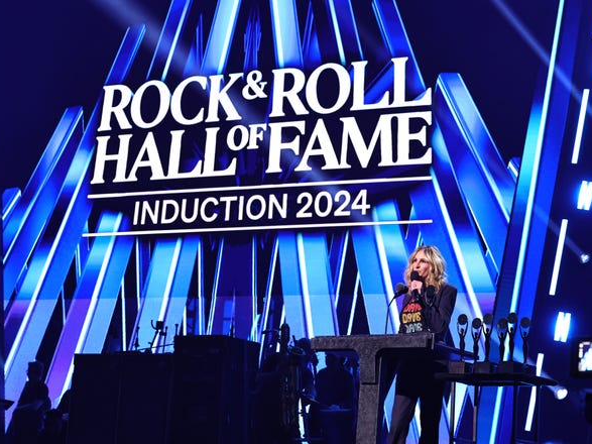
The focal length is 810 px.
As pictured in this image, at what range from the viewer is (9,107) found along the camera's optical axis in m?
8.06

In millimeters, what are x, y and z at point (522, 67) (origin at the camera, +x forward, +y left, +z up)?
(6506, -1819, 1241)

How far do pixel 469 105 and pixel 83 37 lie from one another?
12.6 feet

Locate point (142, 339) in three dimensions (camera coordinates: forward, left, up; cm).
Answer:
(689, 129, -99)

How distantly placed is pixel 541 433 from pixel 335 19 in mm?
3878

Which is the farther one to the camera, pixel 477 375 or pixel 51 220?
pixel 51 220

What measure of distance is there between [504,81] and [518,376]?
365cm

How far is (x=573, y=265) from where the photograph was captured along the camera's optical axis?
5.79m

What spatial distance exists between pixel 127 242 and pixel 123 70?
1.71 metres

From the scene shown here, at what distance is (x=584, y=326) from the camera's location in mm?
5633

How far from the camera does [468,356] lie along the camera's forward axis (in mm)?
3480

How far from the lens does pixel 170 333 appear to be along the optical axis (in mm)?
6849

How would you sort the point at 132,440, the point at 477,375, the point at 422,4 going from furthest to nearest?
1. the point at 422,4
2. the point at 132,440
3. the point at 477,375

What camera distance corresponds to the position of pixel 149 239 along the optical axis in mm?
7242

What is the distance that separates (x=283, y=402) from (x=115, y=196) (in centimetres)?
269

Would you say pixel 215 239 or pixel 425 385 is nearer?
pixel 425 385

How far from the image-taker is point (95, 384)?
5.91 metres

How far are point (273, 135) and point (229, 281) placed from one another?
4.36ft

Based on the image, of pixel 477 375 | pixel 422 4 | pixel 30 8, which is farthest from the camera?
pixel 30 8

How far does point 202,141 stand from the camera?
24.2ft

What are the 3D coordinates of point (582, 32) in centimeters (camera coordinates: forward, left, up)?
(614, -217, 143)

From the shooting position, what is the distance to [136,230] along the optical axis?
286 inches

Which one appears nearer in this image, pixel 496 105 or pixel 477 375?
pixel 477 375
